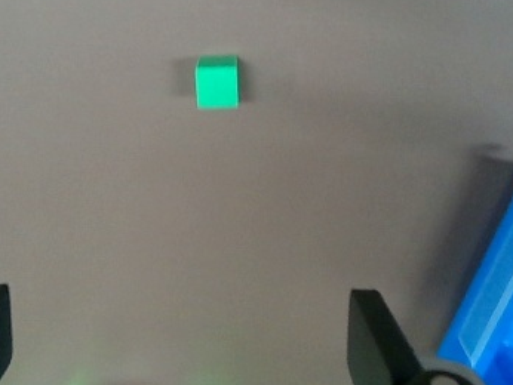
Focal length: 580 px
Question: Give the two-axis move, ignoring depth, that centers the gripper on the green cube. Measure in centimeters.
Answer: right: 1.0 and up: 6.3

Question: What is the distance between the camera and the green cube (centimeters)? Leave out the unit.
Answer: 49.2

